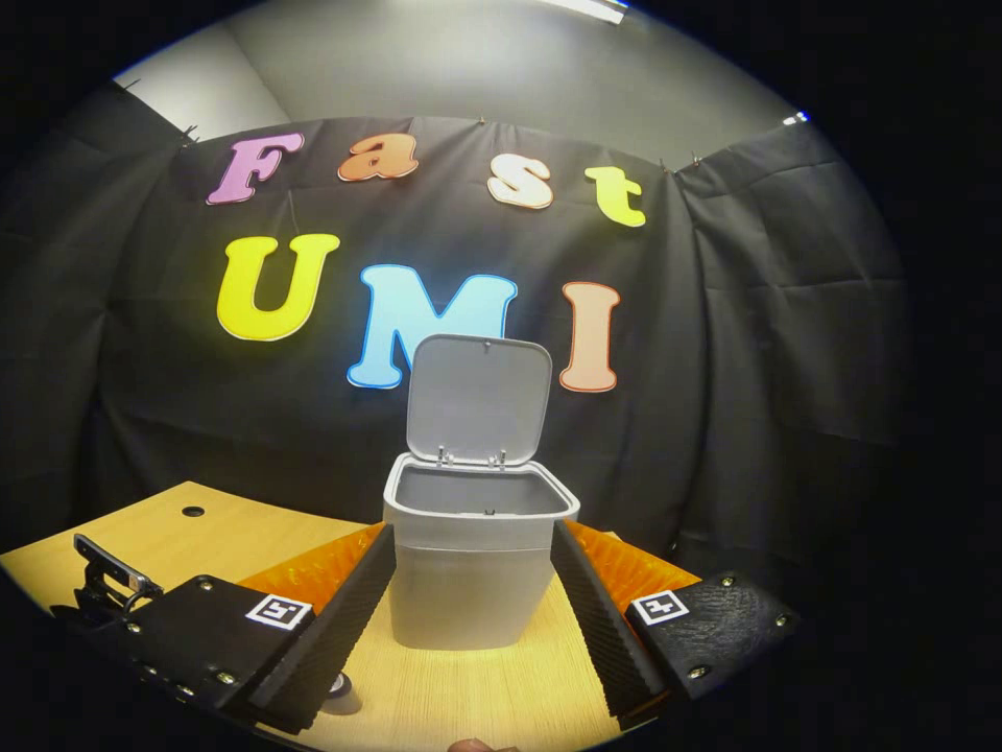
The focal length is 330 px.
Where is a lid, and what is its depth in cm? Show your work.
Location: (480, 377)
Endpoints: (410, 393), (545, 407)
Span in pixels = √((545 − 410)² + (407 − 393)²) = 136 px
Actual span ≈ 19.0 cm
Depth = focal length × actual span ÷ span in pixels = 330 × 19.0 ÷ 136 = 46.1 cm
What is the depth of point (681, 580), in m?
0.081
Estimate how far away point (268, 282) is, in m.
0.636
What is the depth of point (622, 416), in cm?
78.6
